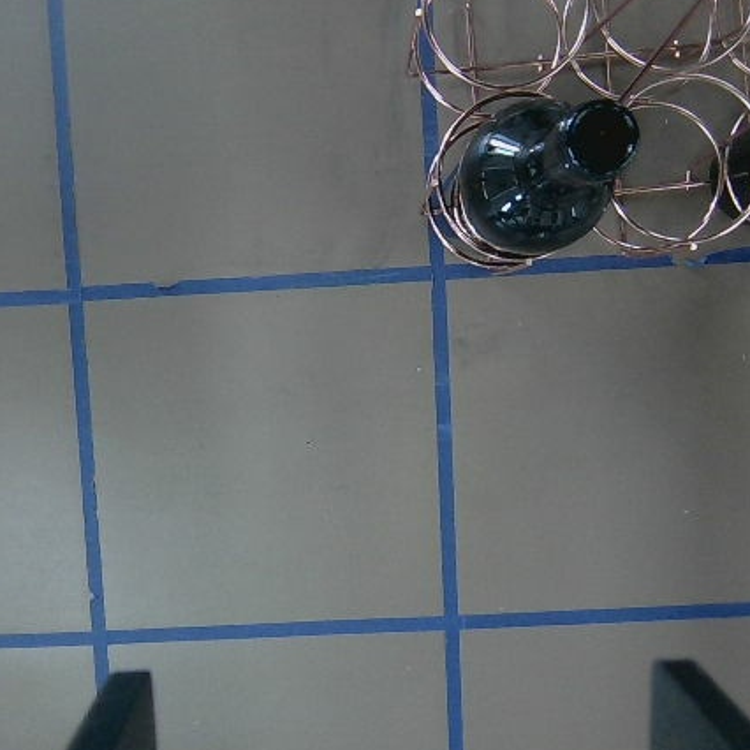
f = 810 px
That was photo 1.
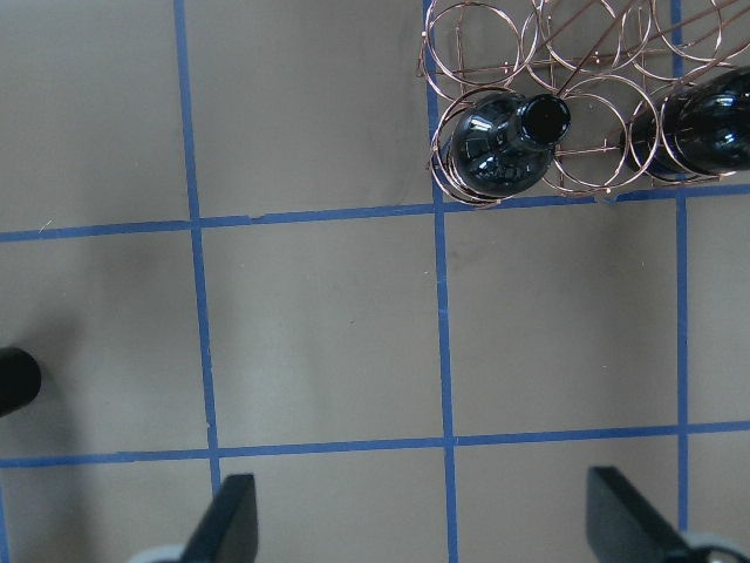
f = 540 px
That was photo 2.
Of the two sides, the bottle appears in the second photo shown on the right.
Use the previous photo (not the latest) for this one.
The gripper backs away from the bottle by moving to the left.
